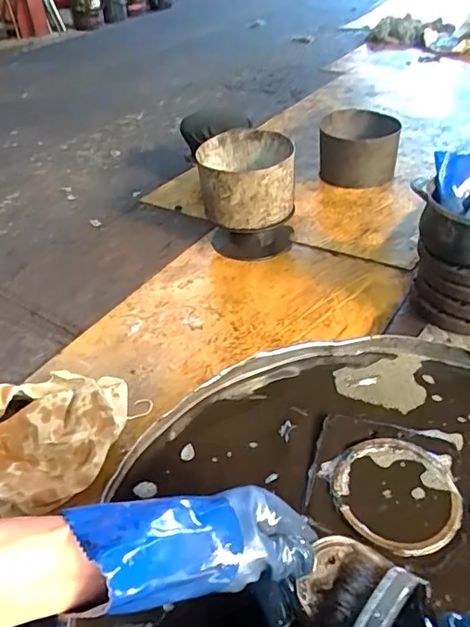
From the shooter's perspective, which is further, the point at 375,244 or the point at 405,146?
the point at 405,146

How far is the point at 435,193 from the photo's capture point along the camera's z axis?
1223 millimetres

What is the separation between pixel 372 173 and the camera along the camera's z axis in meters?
1.897

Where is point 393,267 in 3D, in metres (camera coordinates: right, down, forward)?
(0.460, -0.133, 1.531)

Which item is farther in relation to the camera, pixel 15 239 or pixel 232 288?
pixel 15 239

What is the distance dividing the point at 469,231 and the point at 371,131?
1044mm

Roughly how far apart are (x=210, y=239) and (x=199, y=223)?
120mm

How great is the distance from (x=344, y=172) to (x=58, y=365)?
1.217 metres

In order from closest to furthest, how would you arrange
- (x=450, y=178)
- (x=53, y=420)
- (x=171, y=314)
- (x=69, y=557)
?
(x=69, y=557)
(x=53, y=420)
(x=450, y=178)
(x=171, y=314)

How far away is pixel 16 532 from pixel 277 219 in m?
1.307

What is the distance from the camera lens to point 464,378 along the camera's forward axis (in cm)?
63.5

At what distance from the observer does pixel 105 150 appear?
2.277 m

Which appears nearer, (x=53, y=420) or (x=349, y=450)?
(x=349, y=450)

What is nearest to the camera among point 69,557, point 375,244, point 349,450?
point 69,557

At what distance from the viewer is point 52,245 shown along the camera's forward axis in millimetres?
1678

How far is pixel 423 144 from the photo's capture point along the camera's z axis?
2.285 m

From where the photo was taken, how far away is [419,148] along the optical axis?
2.239 m

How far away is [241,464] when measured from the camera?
55.6cm

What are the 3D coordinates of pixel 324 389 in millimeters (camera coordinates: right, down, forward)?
(108, 91, 628)

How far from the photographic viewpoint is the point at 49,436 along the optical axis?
0.938 m

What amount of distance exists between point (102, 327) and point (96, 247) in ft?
1.235

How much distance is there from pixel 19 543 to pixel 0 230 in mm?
1620

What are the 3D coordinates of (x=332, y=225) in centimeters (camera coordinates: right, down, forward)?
(31.8, -28.7, 172.5)
